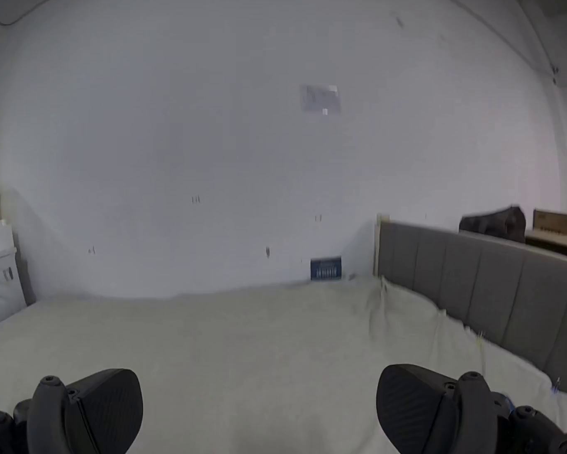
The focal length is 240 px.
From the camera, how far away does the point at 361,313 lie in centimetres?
77.0

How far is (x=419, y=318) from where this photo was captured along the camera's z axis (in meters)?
0.681

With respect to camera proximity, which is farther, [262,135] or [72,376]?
[262,135]

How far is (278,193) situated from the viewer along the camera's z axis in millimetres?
1163

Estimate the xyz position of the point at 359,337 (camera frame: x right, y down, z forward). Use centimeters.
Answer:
(23.4, 32.4, 63.3)

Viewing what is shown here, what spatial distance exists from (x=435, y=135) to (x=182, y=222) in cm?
163.3

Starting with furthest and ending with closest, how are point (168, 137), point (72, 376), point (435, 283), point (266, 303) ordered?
point (168, 137), point (266, 303), point (435, 283), point (72, 376)

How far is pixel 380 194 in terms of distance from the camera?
4.154 feet

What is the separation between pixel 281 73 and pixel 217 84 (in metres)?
0.338

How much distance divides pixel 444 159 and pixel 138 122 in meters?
1.850

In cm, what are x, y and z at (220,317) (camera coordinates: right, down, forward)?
(-23.0, 33.3, 80.5)

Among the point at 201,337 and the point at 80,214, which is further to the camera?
the point at 80,214

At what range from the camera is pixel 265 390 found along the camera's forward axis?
1.455ft

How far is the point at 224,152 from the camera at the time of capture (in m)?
1.097

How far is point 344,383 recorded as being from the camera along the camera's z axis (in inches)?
17.86

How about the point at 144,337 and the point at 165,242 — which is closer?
the point at 144,337

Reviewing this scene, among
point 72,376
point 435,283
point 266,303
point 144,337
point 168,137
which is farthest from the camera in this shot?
point 168,137

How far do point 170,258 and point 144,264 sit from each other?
0.491ft

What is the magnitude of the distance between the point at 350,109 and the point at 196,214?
0.995 m

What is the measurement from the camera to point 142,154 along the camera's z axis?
1.018 metres

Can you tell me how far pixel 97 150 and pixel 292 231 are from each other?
114.3 cm

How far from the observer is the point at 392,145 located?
1.257 meters

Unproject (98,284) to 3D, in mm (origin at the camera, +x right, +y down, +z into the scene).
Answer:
(-1029, 295, 1010)
